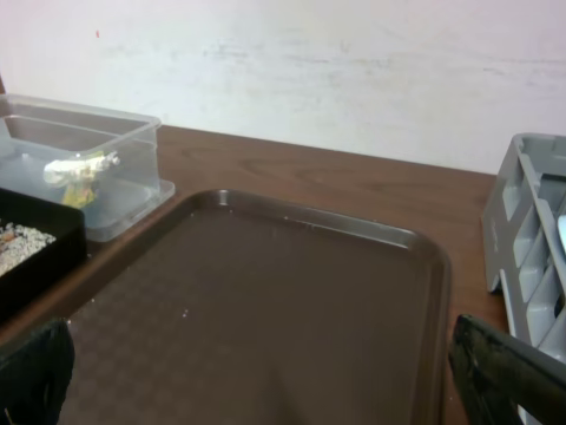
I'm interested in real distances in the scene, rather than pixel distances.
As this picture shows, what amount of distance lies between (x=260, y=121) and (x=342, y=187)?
21.9 centimetres

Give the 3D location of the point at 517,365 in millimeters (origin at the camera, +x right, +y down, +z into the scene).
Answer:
(43, 28, 74)

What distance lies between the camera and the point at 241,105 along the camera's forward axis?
66.4cm

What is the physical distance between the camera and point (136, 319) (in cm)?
31.2

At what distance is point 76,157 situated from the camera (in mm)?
360

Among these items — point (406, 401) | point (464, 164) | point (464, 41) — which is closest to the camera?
point (406, 401)

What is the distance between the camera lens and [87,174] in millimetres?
370

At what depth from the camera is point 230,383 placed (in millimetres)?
266

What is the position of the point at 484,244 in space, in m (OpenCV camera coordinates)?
(0.210, 0.034, 0.418)

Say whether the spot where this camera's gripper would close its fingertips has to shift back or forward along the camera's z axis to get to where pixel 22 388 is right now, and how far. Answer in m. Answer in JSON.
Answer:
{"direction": "back", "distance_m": 0.018}

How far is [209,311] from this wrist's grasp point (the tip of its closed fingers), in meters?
0.240

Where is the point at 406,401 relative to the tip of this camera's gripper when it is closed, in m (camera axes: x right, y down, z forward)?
(0.089, 0.092, 0.166)

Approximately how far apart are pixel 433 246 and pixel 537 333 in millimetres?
154

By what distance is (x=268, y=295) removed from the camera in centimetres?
34.1

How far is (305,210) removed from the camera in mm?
446

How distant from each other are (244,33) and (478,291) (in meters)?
0.492

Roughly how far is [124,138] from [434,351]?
1.155ft

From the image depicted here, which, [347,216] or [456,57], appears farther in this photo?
[456,57]

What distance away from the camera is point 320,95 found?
0.605m

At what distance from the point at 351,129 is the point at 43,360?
578mm

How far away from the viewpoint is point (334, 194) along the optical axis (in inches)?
20.06

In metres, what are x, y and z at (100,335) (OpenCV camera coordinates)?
(-0.146, 0.099, 0.296)

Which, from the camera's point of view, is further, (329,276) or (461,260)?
(461,260)

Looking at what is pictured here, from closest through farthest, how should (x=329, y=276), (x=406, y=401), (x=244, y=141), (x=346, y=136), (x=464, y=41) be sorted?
(x=406, y=401), (x=329, y=276), (x=464, y=41), (x=346, y=136), (x=244, y=141)

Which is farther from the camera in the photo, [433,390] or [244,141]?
[244,141]

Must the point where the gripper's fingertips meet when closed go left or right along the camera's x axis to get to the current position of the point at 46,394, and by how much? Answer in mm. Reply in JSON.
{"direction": "left", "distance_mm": 47}

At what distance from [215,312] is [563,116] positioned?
19.48 inches
